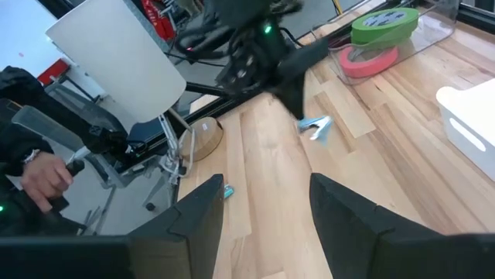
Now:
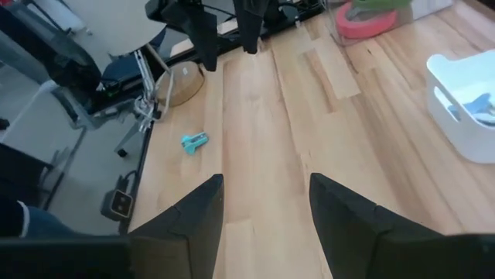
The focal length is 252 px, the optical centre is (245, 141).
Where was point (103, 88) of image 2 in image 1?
[131, 150]
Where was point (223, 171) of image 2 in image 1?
[251, 222]
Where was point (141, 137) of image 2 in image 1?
[168, 191]
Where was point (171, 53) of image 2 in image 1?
[190, 111]
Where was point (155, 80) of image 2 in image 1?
[178, 139]
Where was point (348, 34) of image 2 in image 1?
[354, 74]
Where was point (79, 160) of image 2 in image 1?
[110, 218]
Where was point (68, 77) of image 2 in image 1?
[101, 145]
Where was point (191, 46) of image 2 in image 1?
[208, 102]
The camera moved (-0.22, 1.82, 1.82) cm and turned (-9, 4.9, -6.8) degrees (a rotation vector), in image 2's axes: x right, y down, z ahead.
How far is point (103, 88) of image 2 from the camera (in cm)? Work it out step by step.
Same point in image 1: (131, 150)
Lens distortion: small
Corrected for the turn = (131, 150) rotated by (9, -4.9, 6.8) degrees = (105, 94)
Disparity in y = 94 - 88 = 6 px, too small to triangulate
Depth: about 81.4 cm
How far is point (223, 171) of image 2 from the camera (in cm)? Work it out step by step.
Same point in image 1: (251, 222)
Lens distortion: small
Corrected for the turn = (251, 222) rotated by (9, -4.9, 6.8) degrees = (223, 179)
Disparity in y = 179 - 171 = 8 px, too small to triangulate
Depth: about 46.0 cm
